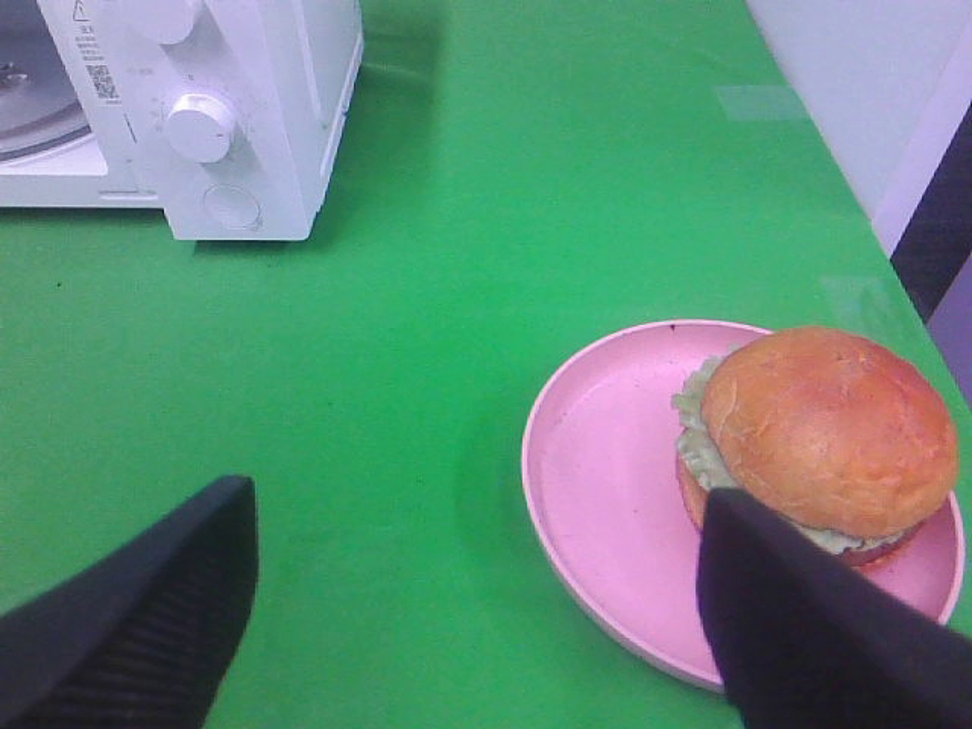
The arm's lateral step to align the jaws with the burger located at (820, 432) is 143mm to the right.
